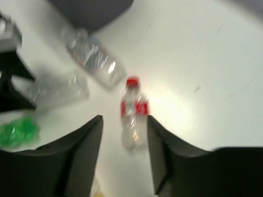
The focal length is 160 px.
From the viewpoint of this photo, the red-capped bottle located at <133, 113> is 12.8 inches away.
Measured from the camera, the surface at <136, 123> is 12.8 inches away.
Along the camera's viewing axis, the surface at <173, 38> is 16.0 inches out.
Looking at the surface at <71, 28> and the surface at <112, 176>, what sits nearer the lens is the surface at <112, 176>.
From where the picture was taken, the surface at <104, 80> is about 14.9 inches away.
